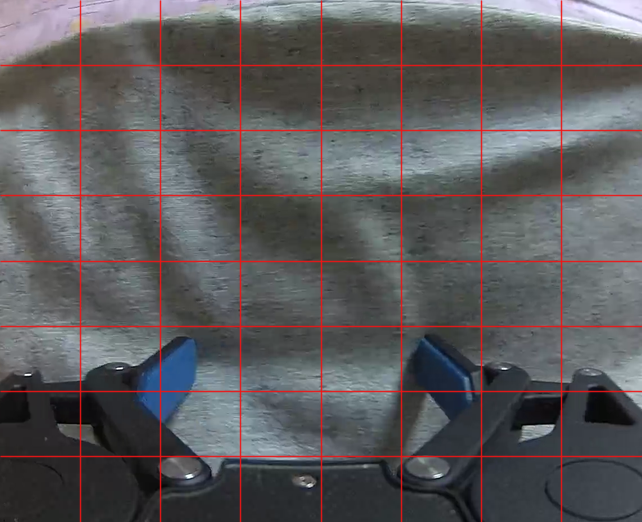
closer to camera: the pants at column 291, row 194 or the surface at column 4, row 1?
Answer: the pants at column 291, row 194
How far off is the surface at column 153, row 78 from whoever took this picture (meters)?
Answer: 0.142 meters
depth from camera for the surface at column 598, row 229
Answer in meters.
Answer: 0.144 meters
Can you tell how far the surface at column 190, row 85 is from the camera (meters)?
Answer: 0.143 meters
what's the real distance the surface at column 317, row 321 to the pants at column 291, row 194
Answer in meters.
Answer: 0.044 meters
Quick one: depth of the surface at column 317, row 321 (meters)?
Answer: 0.141 meters
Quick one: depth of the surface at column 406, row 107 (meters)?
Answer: 0.148 meters
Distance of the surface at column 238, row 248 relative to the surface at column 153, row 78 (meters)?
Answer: 0.074 meters
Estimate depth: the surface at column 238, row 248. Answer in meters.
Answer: 0.145 meters
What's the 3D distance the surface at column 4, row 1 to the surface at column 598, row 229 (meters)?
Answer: 0.384 meters
